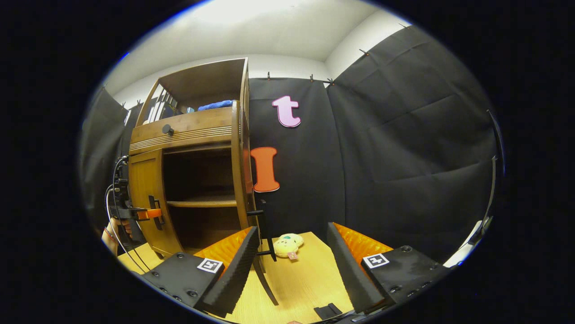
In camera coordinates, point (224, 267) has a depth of 65 millimeters.
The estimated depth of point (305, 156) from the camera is 1025 millimeters.
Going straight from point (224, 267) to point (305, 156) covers 985 millimeters.
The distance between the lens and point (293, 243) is 650 millimeters.
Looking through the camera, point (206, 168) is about 785 millimeters away.
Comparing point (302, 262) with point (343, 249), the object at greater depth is point (302, 262).
